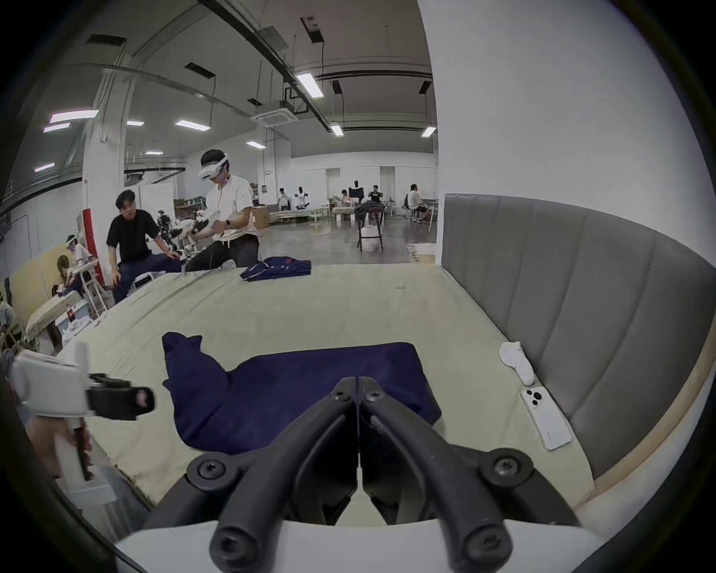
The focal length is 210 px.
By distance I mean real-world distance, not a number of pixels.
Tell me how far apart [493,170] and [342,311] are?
77.7 centimetres

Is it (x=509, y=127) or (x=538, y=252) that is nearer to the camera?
(x=538, y=252)

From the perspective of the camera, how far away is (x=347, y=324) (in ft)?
1.993

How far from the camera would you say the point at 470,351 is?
1.550 feet

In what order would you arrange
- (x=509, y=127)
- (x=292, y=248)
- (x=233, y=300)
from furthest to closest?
1. (x=292, y=248)
2. (x=233, y=300)
3. (x=509, y=127)

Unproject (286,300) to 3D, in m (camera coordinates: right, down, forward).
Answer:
(-0.262, 0.050, 0.755)

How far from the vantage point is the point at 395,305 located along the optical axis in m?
0.705

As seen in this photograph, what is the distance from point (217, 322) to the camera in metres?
0.611

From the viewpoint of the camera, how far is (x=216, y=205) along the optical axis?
1253 mm

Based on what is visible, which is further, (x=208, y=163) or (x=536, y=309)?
(x=208, y=163)

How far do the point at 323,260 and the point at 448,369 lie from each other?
8.861 ft

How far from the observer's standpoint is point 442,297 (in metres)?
0.742

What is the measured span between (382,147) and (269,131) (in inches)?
175.13

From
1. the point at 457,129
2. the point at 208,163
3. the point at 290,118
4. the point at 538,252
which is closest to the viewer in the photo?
the point at 538,252

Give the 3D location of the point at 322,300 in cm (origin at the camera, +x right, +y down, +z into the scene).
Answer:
(-12.7, 4.6, 75.4)

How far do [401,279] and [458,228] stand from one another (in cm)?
33.5

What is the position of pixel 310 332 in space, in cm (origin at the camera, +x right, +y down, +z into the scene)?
(-13.3, 12.6, 57.7)

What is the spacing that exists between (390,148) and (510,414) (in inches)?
321.96

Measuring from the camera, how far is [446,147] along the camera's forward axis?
107.9cm

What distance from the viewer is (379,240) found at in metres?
3.216

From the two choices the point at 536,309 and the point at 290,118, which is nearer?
the point at 536,309

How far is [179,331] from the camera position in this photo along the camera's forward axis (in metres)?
0.547

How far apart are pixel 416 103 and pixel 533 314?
884.9cm
